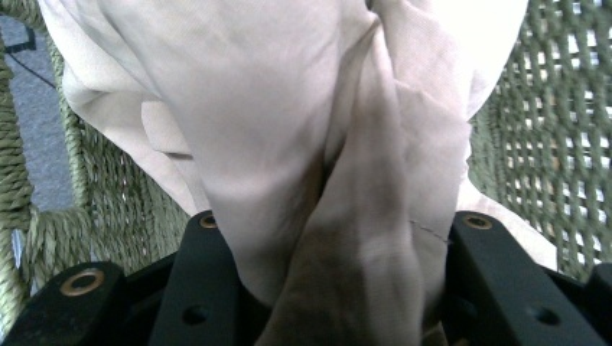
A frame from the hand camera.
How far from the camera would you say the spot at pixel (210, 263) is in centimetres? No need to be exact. 7
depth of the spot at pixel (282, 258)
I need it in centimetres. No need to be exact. 7
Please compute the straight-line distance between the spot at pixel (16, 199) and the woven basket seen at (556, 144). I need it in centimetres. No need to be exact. 25
